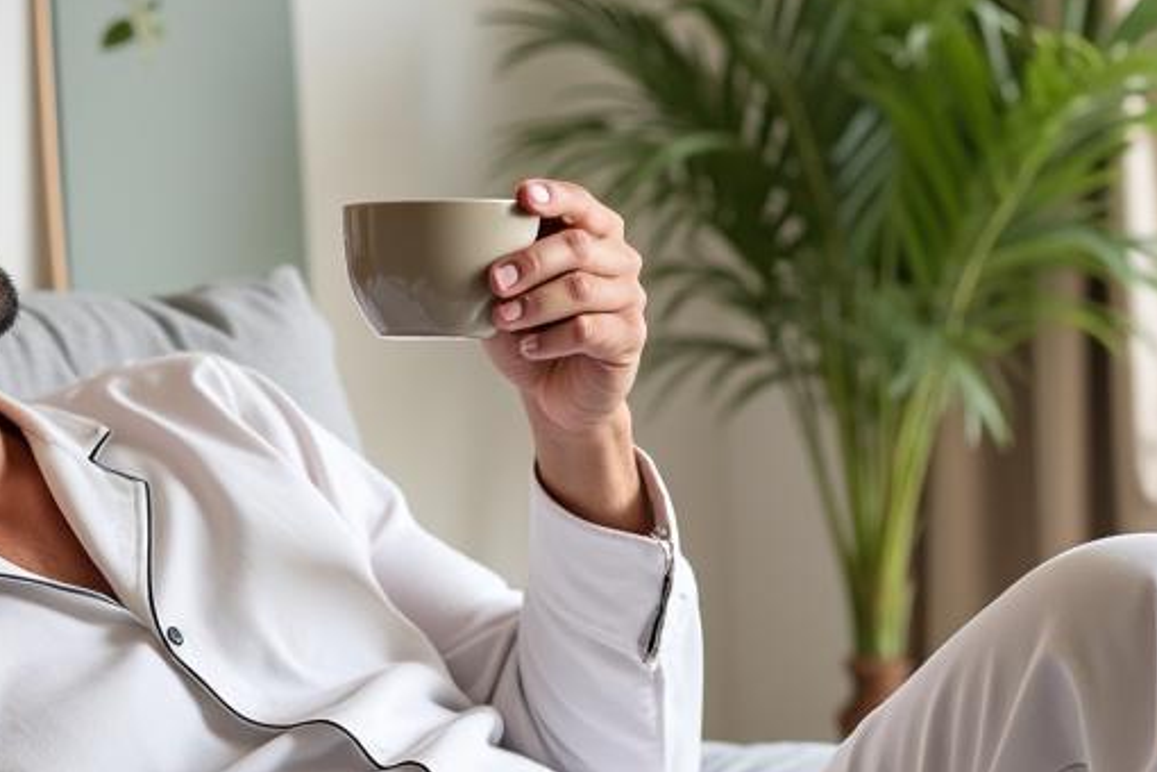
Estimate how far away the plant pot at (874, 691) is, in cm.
382.2
